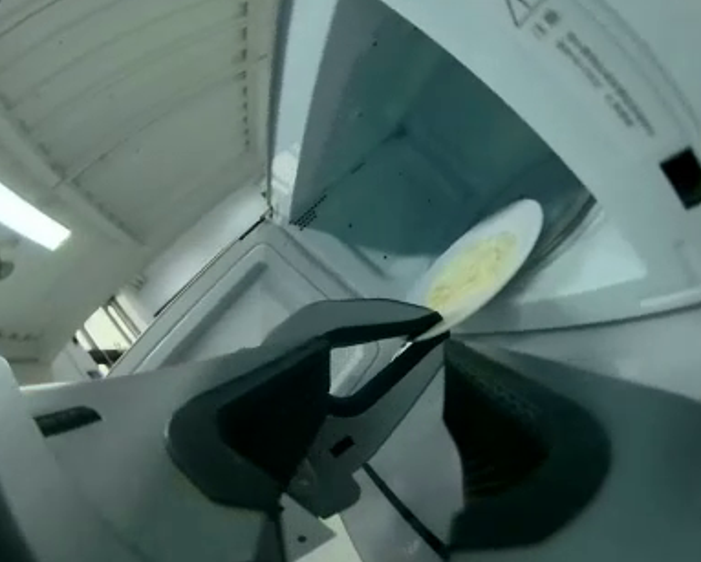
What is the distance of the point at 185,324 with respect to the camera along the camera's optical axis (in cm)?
29.3

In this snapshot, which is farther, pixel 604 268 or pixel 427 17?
pixel 604 268

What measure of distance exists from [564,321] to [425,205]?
29.4 cm

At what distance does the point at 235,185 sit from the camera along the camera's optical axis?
137.94 inches

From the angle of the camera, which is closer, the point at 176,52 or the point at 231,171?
the point at 176,52

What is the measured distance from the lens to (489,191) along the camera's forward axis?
0.389 m

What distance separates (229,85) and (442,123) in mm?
2827

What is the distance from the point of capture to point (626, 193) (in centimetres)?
6.6

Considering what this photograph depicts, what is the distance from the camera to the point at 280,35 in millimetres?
106

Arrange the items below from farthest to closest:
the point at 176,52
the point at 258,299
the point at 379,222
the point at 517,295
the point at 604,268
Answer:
the point at 176,52 > the point at 379,222 > the point at 258,299 > the point at 517,295 > the point at 604,268

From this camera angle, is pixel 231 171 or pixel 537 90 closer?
pixel 537 90

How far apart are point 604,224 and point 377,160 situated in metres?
0.321

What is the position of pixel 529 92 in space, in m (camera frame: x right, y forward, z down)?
(0.058, 0.064, -0.058)

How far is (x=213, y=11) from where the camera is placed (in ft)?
4.401

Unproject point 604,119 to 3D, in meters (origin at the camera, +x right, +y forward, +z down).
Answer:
(0.077, 0.054, -0.044)

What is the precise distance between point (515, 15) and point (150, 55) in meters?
2.450

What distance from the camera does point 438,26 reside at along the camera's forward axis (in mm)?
63

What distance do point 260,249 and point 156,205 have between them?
3490mm

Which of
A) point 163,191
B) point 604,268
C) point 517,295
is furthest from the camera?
point 163,191

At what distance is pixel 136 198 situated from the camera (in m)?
2.490

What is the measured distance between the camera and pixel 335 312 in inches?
6.88

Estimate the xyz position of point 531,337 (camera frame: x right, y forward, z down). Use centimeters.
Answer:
(13.6, 19.1, 5.0)

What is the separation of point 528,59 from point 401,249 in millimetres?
322
